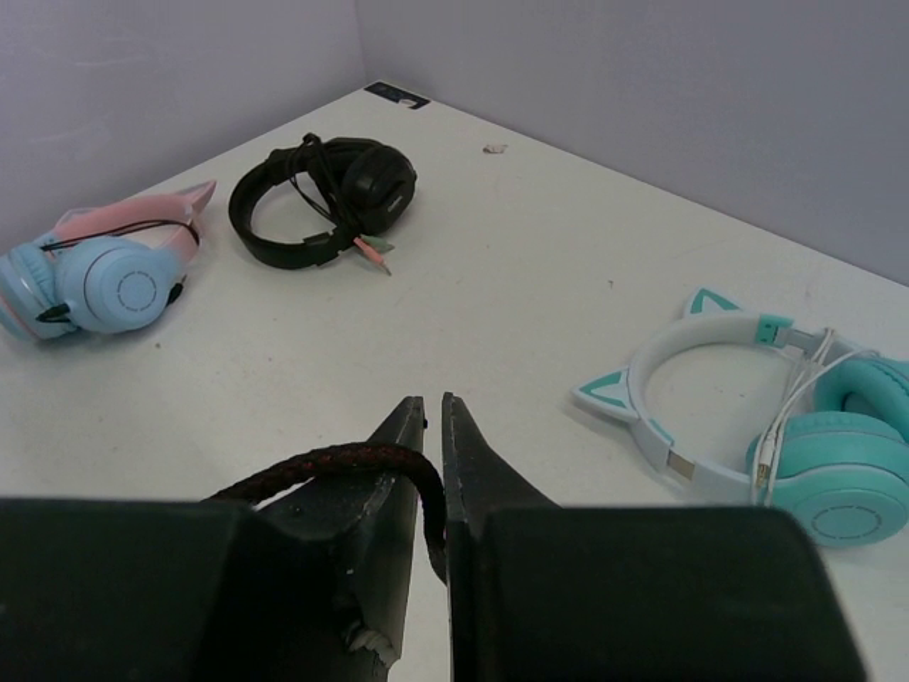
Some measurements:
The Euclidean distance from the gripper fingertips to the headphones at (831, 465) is 10.7 inches.
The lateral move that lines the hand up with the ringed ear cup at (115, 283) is 10.6 inches left.
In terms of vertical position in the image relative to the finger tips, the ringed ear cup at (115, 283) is further up.
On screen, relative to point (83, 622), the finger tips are higher.
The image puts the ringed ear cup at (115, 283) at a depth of 17.6 inches.
